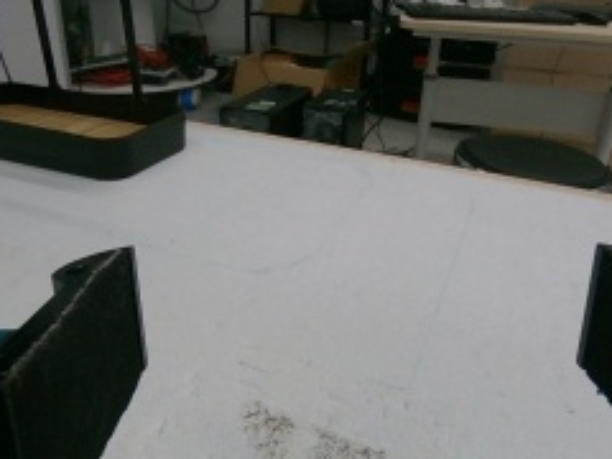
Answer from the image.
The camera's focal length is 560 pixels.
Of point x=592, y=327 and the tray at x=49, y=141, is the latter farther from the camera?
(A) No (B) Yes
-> (B) Yes
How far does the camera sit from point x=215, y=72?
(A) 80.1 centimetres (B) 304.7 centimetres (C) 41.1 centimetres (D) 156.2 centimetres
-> (B) 304.7 centimetres
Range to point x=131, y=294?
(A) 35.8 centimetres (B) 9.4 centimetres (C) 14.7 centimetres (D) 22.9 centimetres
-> (B) 9.4 centimetres
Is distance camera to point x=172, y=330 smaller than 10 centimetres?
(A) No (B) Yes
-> (A) No
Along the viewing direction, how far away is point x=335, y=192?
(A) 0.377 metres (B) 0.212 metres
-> (A) 0.377 metres
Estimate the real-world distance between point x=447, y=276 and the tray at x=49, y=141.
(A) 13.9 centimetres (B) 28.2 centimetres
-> (B) 28.2 centimetres
